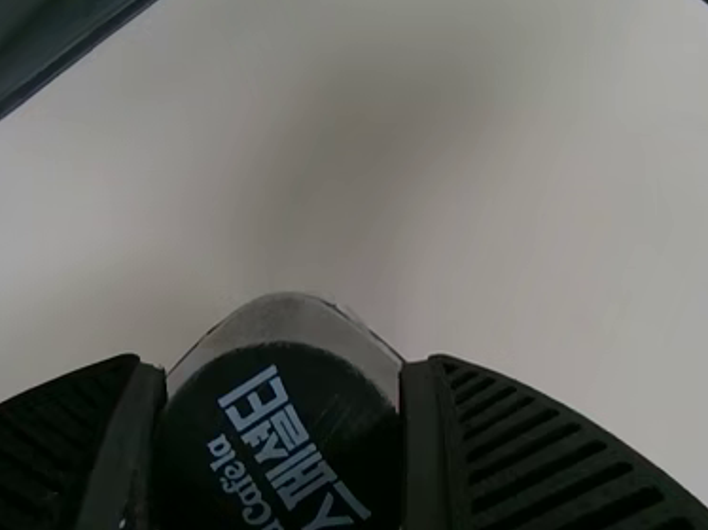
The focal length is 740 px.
What's the camera depth reading for the coffee bottle @ 279,500?
Answer:
10.8 cm or so.
What's the depth of pixel 638,379 in this frame?
Answer:
Around 28.6 cm.
the depth at pixel 10,527?
Answer:
8.0 cm.
